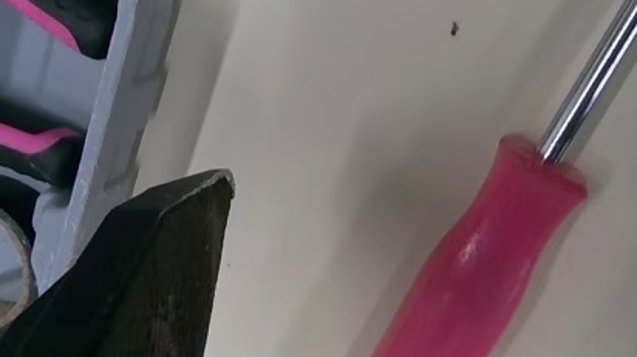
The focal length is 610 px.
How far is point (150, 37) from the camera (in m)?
0.115
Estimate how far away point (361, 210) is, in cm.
12.8
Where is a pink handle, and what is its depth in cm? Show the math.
Location: (466, 297)
Edge pixels: (406, 298), (492, 350)
Span in the image = sqrt((492 - 406)^2 + (350 - 298)^2) = 100 px
Real span: about 1.9 cm
Distance from the camera = focal length * real span / span in the image = 610 * 1.9 / 100 = 11.6 cm
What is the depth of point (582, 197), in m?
0.105
